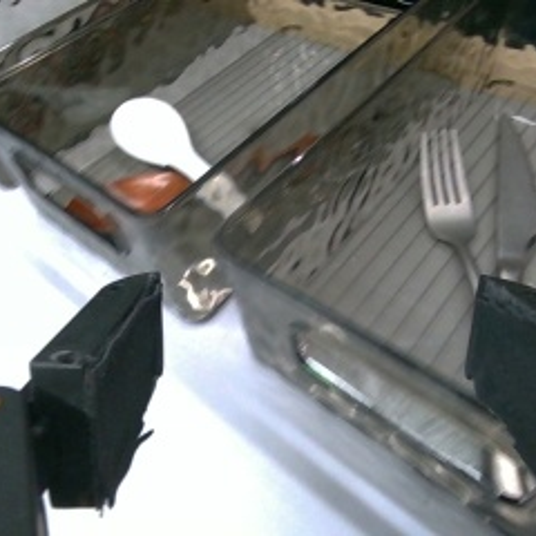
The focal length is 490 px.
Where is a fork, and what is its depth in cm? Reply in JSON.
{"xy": [447, 197], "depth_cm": 25.7}
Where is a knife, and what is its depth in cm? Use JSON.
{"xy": [519, 228], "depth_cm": 24.1}
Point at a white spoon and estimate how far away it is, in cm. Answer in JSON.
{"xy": [148, 126], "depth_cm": 30.9}
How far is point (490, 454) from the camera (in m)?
0.13
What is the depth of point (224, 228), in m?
0.17
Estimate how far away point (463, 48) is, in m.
0.27
